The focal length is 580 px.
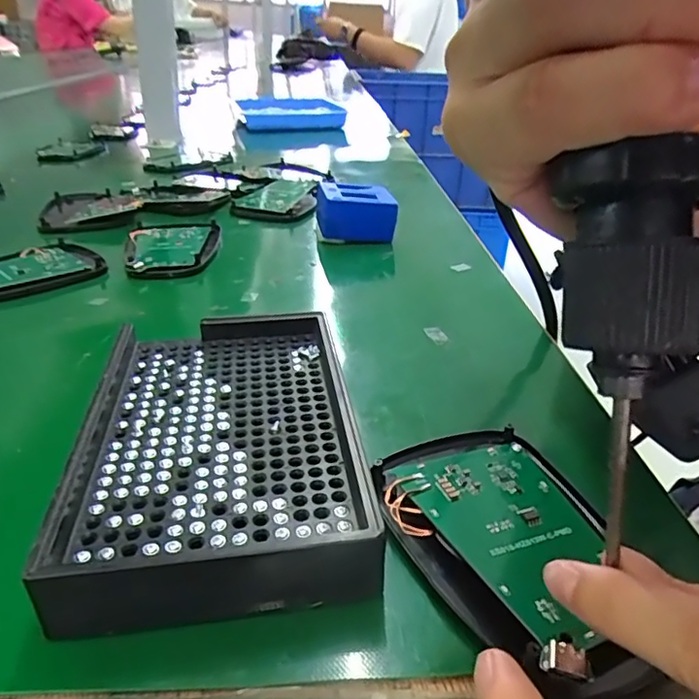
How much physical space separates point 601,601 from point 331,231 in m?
0.332

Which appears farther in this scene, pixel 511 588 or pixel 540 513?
pixel 540 513

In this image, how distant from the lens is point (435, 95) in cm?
181.2

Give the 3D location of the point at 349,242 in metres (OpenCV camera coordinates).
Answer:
(0.000, -0.078, 0.422)

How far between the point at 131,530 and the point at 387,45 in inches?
94.48

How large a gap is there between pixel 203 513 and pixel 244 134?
2.562 feet

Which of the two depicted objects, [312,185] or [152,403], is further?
[312,185]

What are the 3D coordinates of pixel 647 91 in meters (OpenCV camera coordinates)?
(0.049, -0.043, 0.095)

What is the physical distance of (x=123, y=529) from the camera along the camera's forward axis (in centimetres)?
16.5

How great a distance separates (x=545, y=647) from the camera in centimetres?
13.8

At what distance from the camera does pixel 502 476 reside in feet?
0.643

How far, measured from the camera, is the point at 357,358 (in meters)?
0.277

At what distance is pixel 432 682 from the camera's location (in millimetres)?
144

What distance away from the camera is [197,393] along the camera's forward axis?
226 millimetres

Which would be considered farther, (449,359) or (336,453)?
(449,359)

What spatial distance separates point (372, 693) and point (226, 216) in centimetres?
40.5

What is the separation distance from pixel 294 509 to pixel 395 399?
0.087 m

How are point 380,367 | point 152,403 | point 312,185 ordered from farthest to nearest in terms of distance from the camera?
1. point 312,185
2. point 380,367
3. point 152,403

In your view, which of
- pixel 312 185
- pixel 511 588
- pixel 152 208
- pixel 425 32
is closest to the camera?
pixel 511 588

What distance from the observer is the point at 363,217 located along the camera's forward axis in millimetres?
412

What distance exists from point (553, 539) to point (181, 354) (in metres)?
0.166

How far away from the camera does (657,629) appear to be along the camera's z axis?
106 millimetres

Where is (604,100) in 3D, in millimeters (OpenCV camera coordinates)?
(43, -42, 97)
